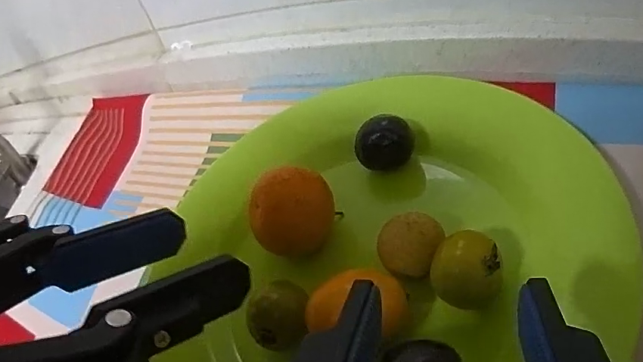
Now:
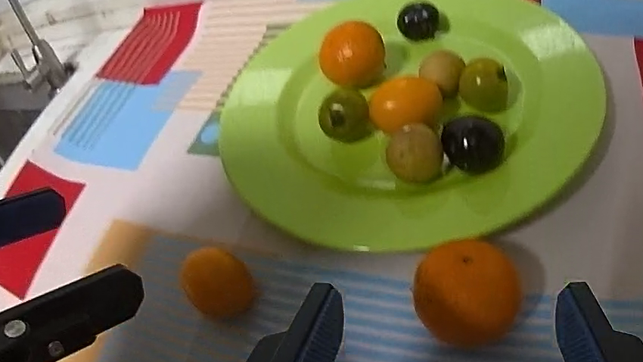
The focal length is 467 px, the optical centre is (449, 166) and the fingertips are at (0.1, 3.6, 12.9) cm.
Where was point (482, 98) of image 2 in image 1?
[461, 297]
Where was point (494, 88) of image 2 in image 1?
[477, 282]
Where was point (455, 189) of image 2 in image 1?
out of view
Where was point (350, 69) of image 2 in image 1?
[287, 237]
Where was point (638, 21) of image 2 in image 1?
out of view
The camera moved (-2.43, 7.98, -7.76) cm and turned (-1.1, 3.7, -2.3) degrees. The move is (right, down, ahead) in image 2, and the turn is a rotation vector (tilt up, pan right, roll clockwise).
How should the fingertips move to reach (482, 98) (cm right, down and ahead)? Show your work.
Same point in image 1: (461, 297)
Lens distortion: small
With the camera's turn undone = (461, 297) rotated by (1.1, -3.7, 2.3) degrees = (426, 287)
Shift in y = 287 - 98 = 189 px
Pixels from centre = 287 - 166 = 121 px
Depth = (focal length * move down - pixels from centre * move ahead) / shift = (467 * 7.98 - 121 * (-7.76)) / 189 = (3726.66 - (-938.96)) / 189 = 4665.62 / 189 = 24.7 cm
Right of the camera = (x - centre x) * depth / focal length = (482 - 449) * 24.7 / 467 = 1.7 cm
Down from the camera = (y - centre y) * depth / focal length = (98 - 166) * 24.7 / 467 = -3.6 cm
From the fingertips = (right, down, depth) - fingertips = (1.7, -3.6, 24.7) - (0.1, 3.6, 12.9) = (1.6, -7.2, 11.8) cm
Would the fingertips close on that exact spot? no
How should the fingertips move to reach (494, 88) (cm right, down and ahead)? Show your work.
Same point in image 1: (477, 282)
Lens distortion: small
With the camera's turn undone = (477, 282) rotated by (1.1, -3.7, 2.3) degrees = (442, 273)
Shift in y = 273 - 88 = 185 px
Pixels from centre = 273 - 166 = 107 px
Depth = (focal length * move down - pixels from centre * move ahead) / shift = (467 * 7.98 - 107 * (-7.76)) / 185 = (3726.66 - (-830.32)) / 185 = 4556.98 / 185 = 24.6 cm
Right of the camera = (x - centre x) * depth / focal length = (494 - 449) * 24.6 / 467 = 2.4 cm
Down from the camera = (y - centre y) * depth / focal length = (88 - 166) * 24.6 / 467 = -4.1 cm
From the fingertips = (right, down, depth) - fingertips = (2.4, -4.1, 24.6) - (0.1, 3.6, 12.9) = (2.3, -7.7, 11.7) cm
Would the fingertips close on that exact spot? no
